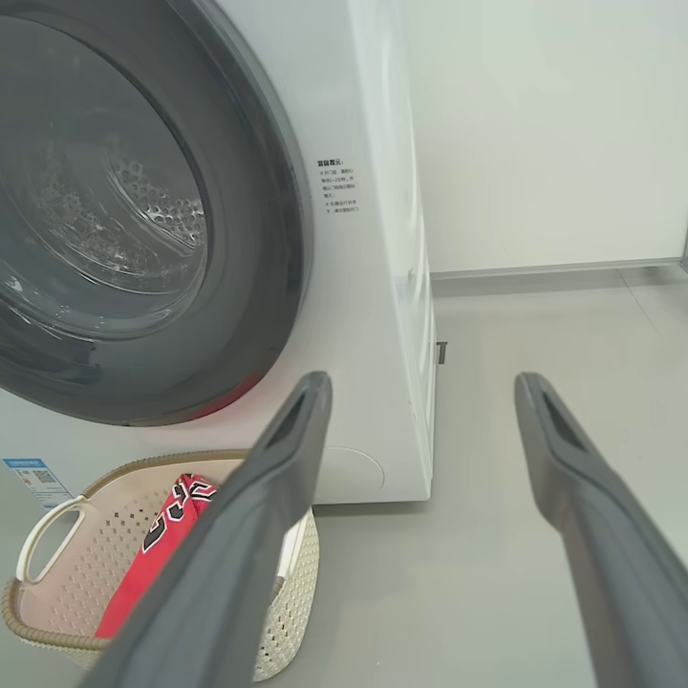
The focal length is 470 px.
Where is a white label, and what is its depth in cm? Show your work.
Position in the image: (42, 485)
Endpoints: (20, 458), (59, 503)
Span in pixels = sqrt((59 - 20)^2 + (503 - 458)^2) = 60 px
Physical span: about 8.6 cm
Depth = focal length * physical span / span in pixels = 470 * 8.6 / 60 = 67.4 cm
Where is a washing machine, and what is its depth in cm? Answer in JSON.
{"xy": [114, 175], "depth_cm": 44.3}
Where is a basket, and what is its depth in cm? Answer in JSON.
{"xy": [54, 603], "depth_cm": 47.7}
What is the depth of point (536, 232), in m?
1.03
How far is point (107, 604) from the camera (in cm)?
54.3
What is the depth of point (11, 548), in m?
0.69
